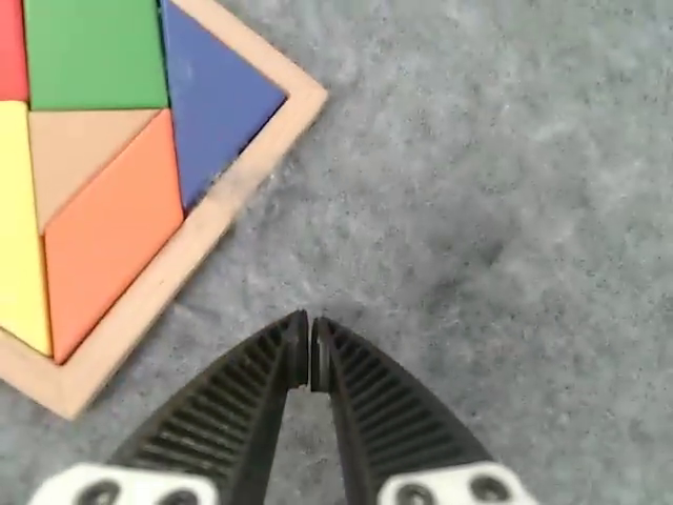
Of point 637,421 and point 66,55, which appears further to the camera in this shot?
point 637,421

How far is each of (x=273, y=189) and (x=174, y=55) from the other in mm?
52

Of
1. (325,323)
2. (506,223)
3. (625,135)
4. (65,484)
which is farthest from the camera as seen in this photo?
(625,135)

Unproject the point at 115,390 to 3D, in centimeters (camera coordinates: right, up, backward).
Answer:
(-6.4, -3.8, -13.1)

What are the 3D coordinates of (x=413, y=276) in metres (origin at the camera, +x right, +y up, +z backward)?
(0.023, -0.008, -0.162)

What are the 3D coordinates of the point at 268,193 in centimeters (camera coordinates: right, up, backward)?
(-2.5, 1.9, -15.3)

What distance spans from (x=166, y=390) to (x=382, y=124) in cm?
11.1

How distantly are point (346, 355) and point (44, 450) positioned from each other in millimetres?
84

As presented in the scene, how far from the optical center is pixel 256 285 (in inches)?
5.76

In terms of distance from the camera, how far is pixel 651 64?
211 mm

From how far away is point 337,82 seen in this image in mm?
166

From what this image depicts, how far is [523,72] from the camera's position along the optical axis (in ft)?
0.623

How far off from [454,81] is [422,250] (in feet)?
0.221

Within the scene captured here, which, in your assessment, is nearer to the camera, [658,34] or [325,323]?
[325,323]

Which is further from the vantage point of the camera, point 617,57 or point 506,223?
point 617,57

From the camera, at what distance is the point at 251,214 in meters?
0.150

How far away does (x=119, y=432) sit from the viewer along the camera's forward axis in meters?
0.129

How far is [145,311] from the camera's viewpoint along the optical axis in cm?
13.2

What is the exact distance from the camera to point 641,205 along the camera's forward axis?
19.5 centimetres

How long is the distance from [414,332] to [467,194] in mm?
55

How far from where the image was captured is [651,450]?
17.5 cm

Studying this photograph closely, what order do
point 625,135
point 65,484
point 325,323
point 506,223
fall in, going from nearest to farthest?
1. point 65,484
2. point 325,323
3. point 506,223
4. point 625,135

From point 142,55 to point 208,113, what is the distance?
0.083ft
